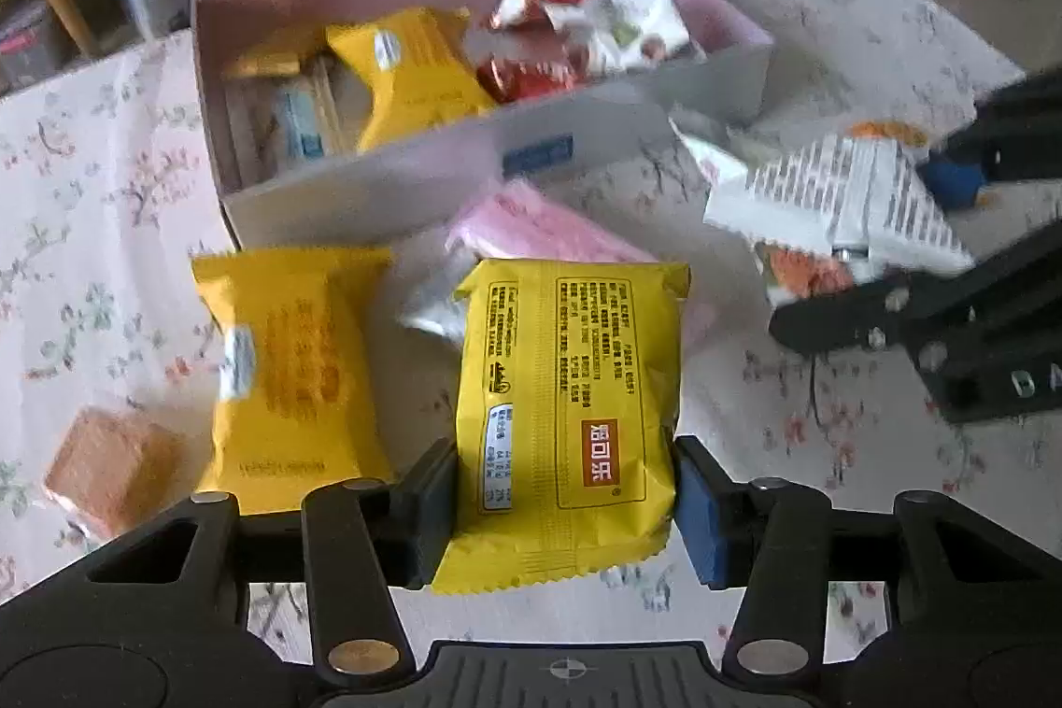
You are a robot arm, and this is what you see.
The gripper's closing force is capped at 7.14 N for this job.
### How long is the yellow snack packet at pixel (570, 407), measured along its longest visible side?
approximately 7.0 cm

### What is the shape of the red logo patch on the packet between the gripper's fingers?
Rectangular

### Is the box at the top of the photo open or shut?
The box is open.

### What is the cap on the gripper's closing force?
The closing force is capped at 7.14 N.

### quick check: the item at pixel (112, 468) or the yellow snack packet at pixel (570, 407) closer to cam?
the yellow snack packet

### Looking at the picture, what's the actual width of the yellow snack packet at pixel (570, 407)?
approximately 4.4 cm

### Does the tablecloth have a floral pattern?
Yes, it does.

